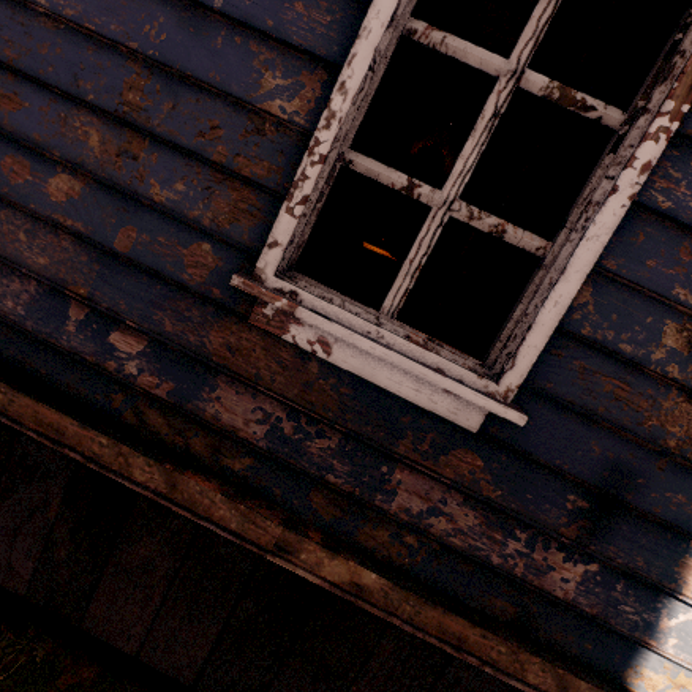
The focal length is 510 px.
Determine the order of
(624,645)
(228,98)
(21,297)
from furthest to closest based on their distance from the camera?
(624,645) > (21,297) > (228,98)

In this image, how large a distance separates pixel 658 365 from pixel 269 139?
1433 mm

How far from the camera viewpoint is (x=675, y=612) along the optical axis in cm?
191

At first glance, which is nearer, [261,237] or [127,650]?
[261,237]

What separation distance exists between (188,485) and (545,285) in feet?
4.54

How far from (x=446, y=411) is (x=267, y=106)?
1150mm

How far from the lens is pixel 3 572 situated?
2147mm

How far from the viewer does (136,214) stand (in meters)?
1.68

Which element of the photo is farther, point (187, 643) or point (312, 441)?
point (187, 643)

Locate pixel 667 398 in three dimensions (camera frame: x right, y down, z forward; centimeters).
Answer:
(101, 17, 175)

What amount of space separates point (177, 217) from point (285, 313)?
50 cm

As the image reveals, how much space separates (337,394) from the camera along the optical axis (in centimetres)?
179

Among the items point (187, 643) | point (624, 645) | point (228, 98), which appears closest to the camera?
point (228, 98)

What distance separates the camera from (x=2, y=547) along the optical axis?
2.12m

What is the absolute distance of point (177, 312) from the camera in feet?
5.73

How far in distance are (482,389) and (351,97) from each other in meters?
1.02

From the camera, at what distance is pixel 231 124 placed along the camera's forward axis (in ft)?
5.27

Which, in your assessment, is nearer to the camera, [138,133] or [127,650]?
[138,133]

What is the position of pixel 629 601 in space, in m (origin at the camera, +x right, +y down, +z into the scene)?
(0.97, 0.88, 1.91)

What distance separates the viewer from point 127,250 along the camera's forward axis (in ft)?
5.57

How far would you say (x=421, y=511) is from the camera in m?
1.86

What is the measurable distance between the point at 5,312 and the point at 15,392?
12.1 inches

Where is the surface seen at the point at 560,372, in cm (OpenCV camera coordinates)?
(68, 8, 174)
